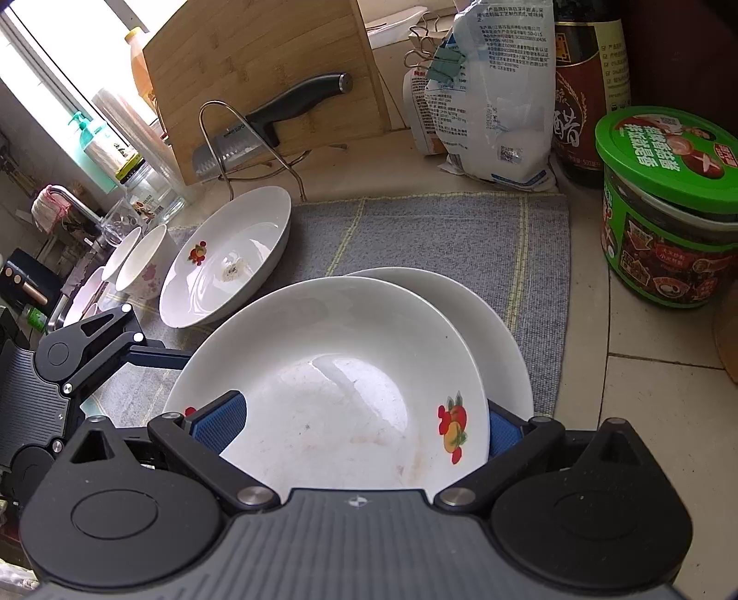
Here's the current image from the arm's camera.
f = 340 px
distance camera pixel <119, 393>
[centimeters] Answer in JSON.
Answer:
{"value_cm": 33.6}
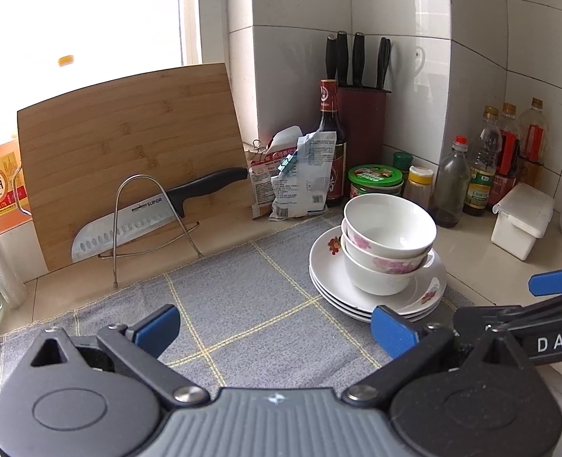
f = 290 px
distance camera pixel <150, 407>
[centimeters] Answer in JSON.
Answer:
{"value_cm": 4.7}
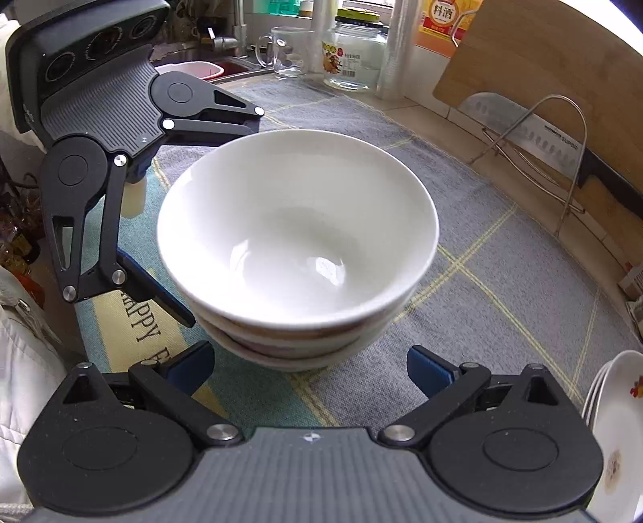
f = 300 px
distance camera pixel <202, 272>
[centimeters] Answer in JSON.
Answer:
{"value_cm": 11.8}
